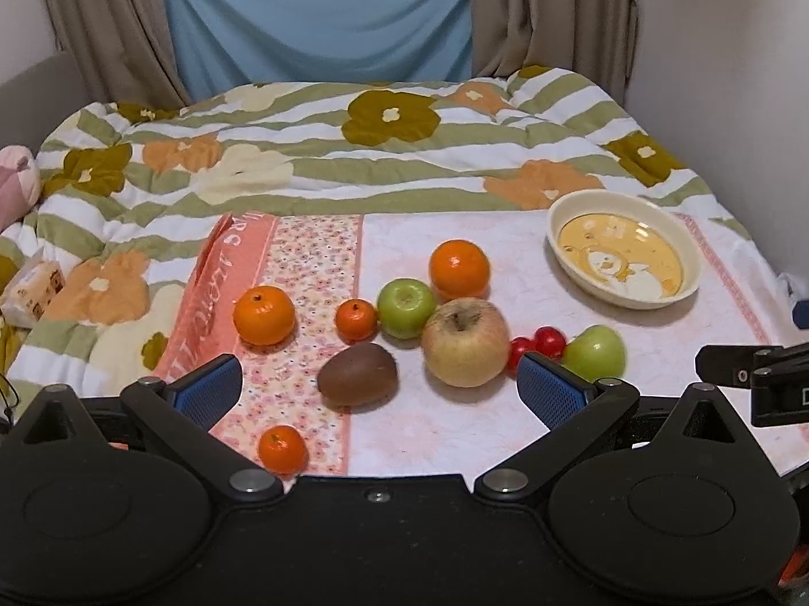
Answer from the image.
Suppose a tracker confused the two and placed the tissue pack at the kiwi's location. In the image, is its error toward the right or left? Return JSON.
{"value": "right"}
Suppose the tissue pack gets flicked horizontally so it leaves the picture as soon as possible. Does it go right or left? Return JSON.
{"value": "left"}
